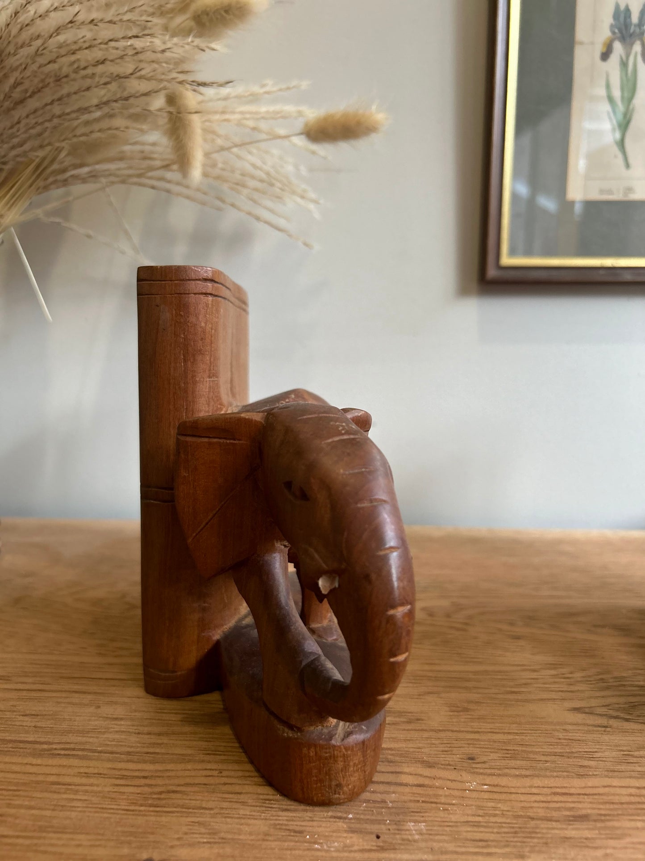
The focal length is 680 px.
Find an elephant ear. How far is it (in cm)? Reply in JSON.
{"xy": [221, 488], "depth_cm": 22.0}
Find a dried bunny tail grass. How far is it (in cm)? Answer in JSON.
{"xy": [186, 132], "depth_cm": 28.9}
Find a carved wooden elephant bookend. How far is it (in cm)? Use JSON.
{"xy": [247, 547], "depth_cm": 22.8}
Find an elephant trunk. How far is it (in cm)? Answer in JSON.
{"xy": [342, 551], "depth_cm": 17.5}
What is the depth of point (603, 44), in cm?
38.1
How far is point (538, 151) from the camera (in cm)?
38.9
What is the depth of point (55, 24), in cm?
27.6
